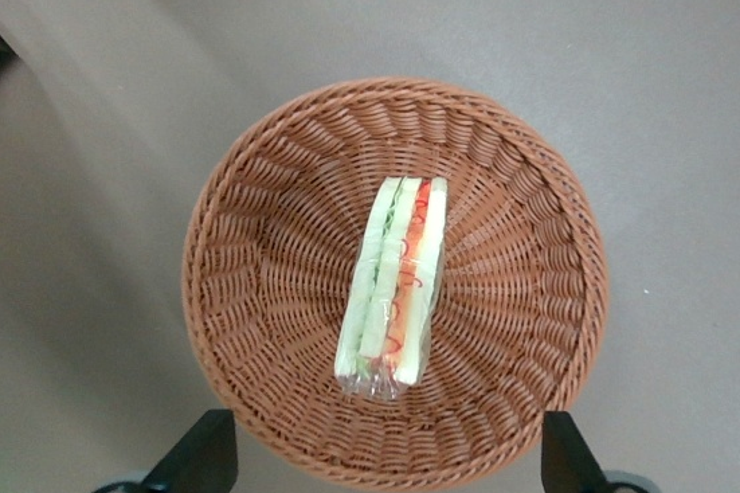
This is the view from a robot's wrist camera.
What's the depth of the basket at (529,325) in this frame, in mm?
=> about 399 millimetres
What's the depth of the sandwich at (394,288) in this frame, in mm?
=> about 311 millimetres
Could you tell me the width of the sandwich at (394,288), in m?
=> about 0.052 metres
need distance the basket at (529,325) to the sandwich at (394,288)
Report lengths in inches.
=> about 5.3 inches
